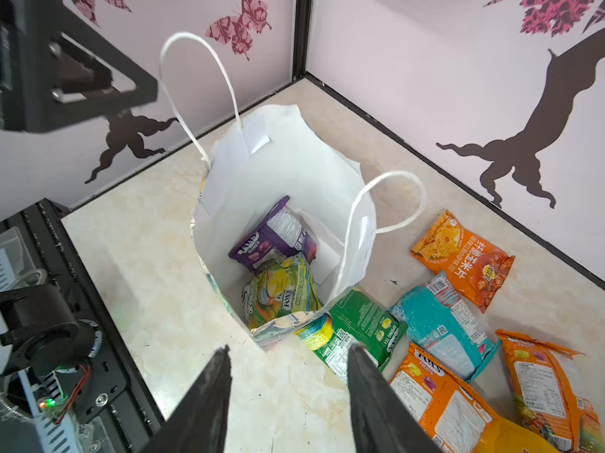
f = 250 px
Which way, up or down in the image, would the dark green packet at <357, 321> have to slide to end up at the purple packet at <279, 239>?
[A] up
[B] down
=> A
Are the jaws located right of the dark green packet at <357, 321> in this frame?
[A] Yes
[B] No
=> B
